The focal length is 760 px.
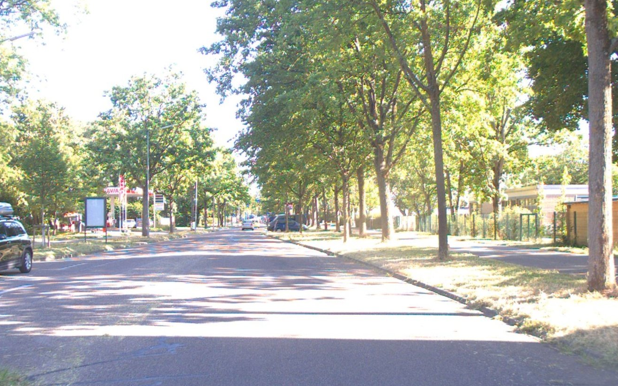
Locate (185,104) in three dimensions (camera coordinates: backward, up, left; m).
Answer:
(-62.74, 7.03, 10.23)

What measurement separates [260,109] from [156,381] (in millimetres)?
36033

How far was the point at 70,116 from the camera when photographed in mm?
78757

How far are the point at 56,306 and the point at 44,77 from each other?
3178cm

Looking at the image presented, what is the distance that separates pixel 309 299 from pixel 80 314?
4.40 meters

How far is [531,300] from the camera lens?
12.4 m

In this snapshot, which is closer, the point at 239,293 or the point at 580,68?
the point at 239,293

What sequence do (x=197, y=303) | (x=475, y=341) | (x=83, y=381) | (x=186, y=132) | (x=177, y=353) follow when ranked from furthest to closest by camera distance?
(x=186, y=132)
(x=197, y=303)
(x=475, y=341)
(x=177, y=353)
(x=83, y=381)

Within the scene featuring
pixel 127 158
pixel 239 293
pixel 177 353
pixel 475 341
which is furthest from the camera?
pixel 127 158

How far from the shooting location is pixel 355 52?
32.6 meters

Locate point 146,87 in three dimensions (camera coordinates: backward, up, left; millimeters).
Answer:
(-61938, 8244, 13329)

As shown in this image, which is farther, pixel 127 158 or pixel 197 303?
pixel 127 158

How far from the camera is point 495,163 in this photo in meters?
50.4

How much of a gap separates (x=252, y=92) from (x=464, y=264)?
19.0m

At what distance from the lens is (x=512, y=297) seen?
12.9m

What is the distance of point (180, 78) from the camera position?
208 ft

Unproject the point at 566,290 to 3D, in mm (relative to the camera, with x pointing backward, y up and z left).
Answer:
(-13359, -1634, -4509)

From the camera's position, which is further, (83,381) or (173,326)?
(173,326)

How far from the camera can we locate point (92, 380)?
278 inches

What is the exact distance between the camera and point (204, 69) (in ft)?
114

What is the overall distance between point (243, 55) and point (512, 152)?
22.9 meters

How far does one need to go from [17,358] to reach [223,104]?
2733 cm

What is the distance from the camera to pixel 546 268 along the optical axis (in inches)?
779
